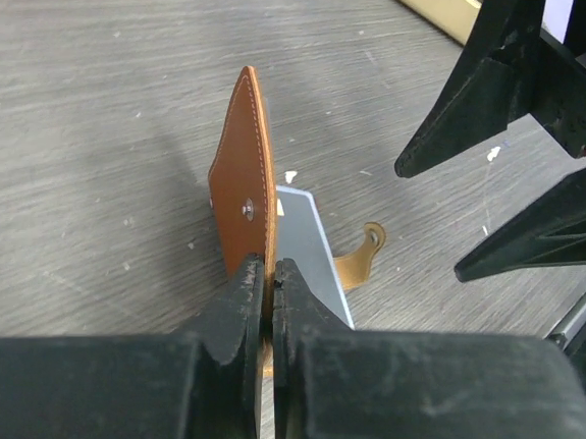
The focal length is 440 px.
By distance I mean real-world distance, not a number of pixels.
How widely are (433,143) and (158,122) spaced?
14.8 centimetres

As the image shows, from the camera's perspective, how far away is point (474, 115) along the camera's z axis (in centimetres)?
22.4

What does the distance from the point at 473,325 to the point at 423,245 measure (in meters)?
0.066

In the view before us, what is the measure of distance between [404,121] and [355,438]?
35.2cm

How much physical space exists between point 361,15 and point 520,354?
394mm

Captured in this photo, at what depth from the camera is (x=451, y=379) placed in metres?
0.032

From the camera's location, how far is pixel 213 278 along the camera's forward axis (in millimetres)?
227

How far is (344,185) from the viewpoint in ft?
0.982

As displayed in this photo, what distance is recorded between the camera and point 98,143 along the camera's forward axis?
21.9 centimetres

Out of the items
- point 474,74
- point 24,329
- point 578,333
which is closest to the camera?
point 24,329

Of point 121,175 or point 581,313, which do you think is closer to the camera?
point 121,175

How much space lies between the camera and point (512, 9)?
0.597 feet

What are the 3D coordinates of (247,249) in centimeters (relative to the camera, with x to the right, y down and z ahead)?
(-1.6, 1.0, 15.5)

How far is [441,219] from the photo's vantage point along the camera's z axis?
1.115ft

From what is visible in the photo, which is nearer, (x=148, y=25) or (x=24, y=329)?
(x=24, y=329)

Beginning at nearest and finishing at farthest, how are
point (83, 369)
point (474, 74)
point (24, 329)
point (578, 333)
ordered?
1. point (83, 369)
2. point (24, 329)
3. point (474, 74)
4. point (578, 333)

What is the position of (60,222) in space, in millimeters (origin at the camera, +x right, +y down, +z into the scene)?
(-107, 1, 197)

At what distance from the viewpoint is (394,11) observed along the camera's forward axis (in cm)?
40.9

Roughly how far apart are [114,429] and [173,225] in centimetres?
20.2

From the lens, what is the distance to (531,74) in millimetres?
215

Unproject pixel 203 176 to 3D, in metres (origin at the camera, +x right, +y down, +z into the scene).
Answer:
(-0.050, -0.024, 0.244)

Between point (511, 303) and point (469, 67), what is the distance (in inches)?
8.55

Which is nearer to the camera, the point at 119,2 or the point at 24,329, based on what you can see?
the point at 24,329
